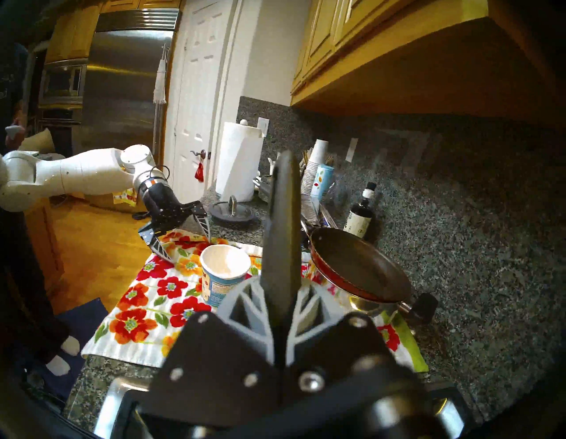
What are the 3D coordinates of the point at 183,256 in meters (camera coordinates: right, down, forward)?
(-0.218, 0.088, 0.478)

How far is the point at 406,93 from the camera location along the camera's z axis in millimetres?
440

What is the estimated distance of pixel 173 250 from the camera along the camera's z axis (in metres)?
0.482

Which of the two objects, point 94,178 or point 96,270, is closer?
point 94,178

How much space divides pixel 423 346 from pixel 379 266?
0.184m

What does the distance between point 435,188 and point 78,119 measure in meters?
3.021

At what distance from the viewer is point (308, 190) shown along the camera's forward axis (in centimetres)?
103.1

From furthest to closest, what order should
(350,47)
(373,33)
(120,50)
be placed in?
1. (120,50)
2. (350,47)
3. (373,33)

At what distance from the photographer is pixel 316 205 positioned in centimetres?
74.8

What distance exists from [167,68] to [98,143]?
3.577 feet

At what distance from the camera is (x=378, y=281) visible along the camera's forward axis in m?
0.425

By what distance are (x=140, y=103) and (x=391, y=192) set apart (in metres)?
2.338

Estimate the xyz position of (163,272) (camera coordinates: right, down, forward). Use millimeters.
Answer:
(-235, 111, 420)

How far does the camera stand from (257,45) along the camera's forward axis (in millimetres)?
1192

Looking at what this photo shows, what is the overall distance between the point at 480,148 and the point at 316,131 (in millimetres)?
1111

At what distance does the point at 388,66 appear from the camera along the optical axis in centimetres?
32.0

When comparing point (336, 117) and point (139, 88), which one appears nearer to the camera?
point (336, 117)

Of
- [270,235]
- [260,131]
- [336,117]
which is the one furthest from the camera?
[336,117]

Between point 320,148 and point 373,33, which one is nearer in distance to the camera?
point 373,33

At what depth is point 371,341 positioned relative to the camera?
63 millimetres

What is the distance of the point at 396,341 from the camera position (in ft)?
1.231

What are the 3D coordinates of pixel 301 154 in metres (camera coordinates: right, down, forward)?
(0.145, -0.422, 1.426)

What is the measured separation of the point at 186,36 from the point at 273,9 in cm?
94.8
